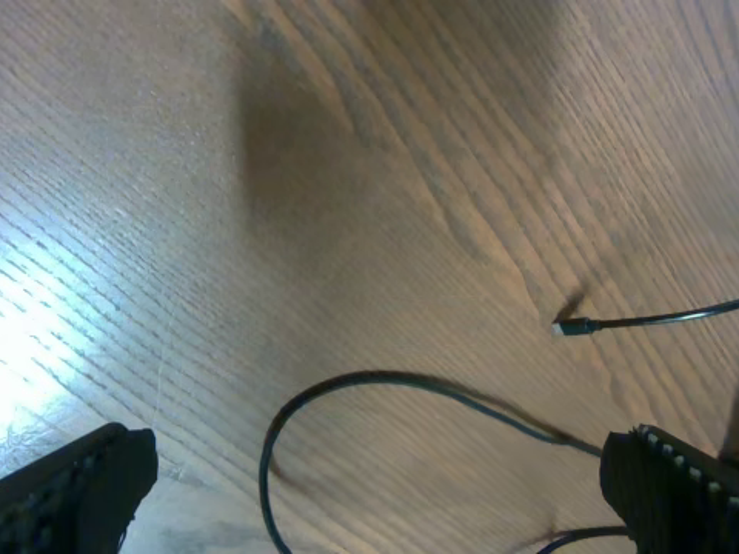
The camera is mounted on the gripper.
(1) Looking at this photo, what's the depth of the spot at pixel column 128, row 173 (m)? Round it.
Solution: It's roughly 0.22 m from the lens.
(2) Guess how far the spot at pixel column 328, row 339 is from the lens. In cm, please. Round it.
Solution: Depth: 26 cm.
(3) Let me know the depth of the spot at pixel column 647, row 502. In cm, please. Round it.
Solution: The spot at pixel column 647, row 502 sits about 9 cm away.
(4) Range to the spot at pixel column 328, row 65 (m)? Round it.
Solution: Close to 0.23 m.
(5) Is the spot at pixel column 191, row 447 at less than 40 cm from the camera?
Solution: yes
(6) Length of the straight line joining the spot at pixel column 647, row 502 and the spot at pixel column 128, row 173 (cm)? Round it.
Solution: Around 22 cm.
